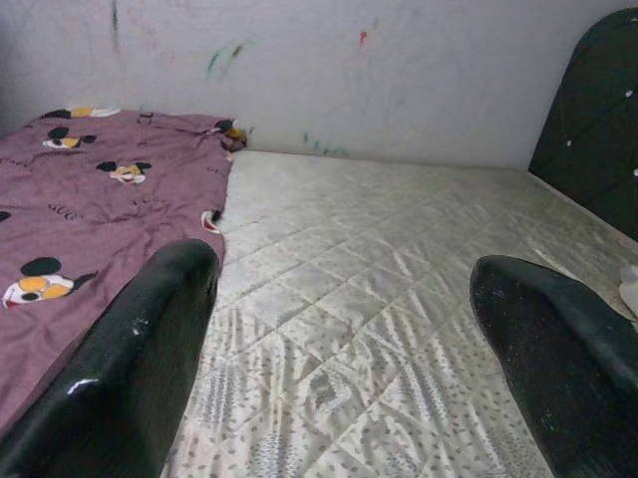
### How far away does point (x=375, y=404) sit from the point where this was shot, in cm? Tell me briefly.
Point (x=375, y=404) is at a depth of 53.0 cm.

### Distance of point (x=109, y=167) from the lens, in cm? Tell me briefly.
Looking through the camera, point (x=109, y=167) is about 98.0 cm away.

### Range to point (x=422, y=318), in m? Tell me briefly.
Point (x=422, y=318) appears at a camera distance of 0.691 m.

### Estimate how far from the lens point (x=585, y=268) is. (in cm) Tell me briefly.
Along the camera's viewing axis, point (x=585, y=268) is 91.1 cm out.

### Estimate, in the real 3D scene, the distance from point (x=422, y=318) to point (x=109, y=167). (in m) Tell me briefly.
In the real scene, point (x=422, y=318) and point (x=109, y=167) are separated by 0.805 m, point to point.

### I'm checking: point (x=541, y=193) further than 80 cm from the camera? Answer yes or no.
yes

